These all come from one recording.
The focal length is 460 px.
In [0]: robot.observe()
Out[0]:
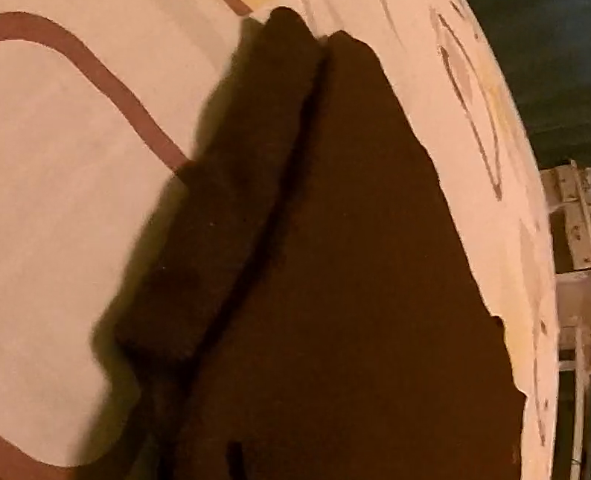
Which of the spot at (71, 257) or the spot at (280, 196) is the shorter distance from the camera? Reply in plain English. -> I'd say the spot at (71, 257).
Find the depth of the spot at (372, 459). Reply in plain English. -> The spot at (372, 459) sits about 15.9 cm away.
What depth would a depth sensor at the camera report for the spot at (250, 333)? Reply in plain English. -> Estimated at 12.0 cm.
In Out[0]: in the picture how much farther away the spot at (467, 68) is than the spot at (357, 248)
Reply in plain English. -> Around 48.0 cm, I think.
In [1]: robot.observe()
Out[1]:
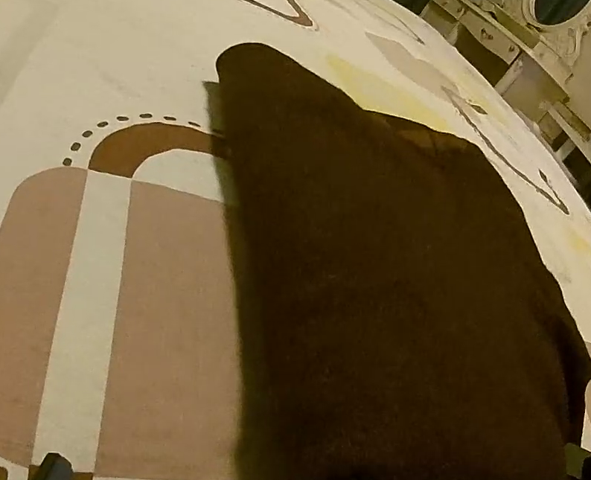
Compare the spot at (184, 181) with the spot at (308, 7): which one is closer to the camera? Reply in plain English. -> Looks like the spot at (184, 181).
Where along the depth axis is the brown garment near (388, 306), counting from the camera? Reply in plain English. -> It's roughly 15.3 cm from the lens.
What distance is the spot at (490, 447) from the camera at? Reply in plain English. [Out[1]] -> Estimated at 13.8 cm.
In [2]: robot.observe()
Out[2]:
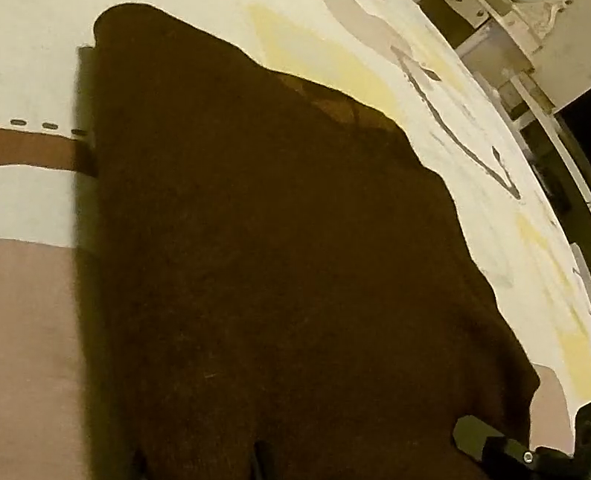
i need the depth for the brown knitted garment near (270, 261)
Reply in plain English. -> Somewhere near 15.2 cm.
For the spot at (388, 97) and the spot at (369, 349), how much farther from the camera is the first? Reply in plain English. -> Roughly 28.0 cm.
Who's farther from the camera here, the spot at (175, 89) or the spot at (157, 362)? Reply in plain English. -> the spot at (175, 89)
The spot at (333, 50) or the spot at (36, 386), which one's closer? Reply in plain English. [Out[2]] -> It looks like the spot at (36, 386) is nearer.
